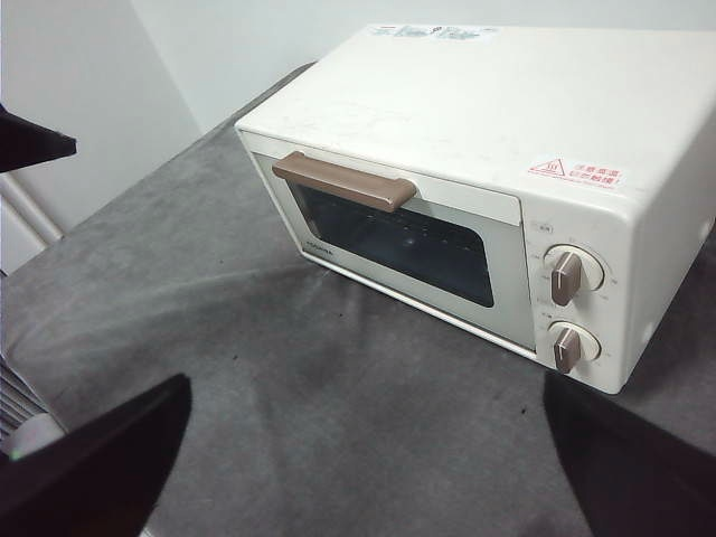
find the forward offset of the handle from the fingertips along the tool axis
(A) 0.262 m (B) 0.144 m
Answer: A
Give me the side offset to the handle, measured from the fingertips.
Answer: 0.001 m left.
